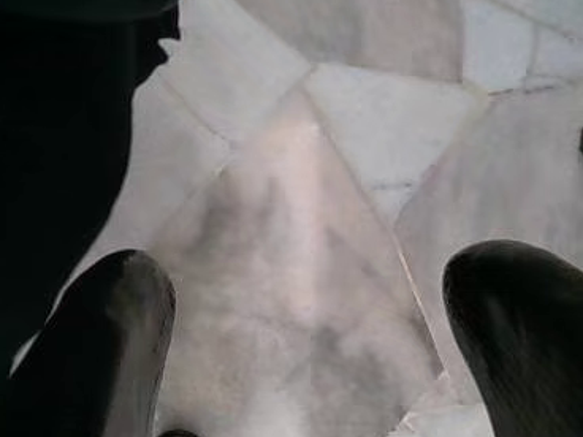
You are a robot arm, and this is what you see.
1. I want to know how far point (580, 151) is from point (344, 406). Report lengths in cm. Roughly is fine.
about 37 cm
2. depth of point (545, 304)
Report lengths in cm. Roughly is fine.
about 8 cm
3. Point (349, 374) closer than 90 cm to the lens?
yes
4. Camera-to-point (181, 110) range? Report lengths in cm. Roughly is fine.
about 70 cm
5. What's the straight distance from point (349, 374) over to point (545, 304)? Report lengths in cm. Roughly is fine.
about 59 cm
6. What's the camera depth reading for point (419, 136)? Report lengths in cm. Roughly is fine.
about 72 cm
